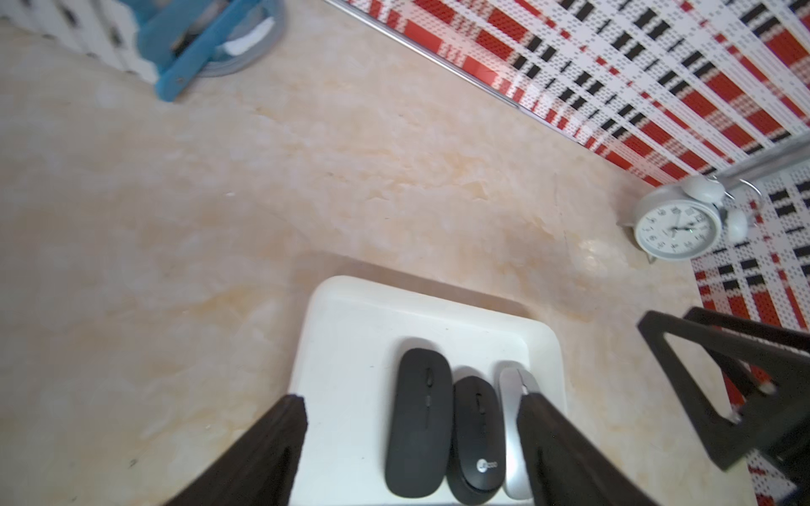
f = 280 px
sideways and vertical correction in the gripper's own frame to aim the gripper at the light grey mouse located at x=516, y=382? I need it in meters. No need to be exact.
0.11 m to the right and 0.16 m down
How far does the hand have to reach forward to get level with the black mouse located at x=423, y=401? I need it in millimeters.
102 mm
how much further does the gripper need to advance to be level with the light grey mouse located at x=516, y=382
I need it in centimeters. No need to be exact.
15 cm
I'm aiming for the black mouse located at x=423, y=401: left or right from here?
right
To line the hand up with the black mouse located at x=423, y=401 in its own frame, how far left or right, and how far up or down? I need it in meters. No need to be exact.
0.01 m to the right and 0.13 m down
